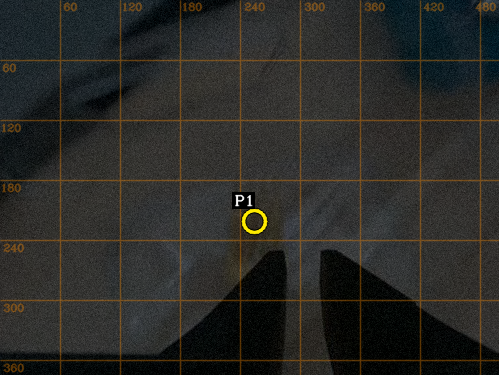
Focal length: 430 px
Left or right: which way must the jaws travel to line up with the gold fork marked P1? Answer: left
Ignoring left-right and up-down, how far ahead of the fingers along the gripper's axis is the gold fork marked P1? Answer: 10.3 centimeters
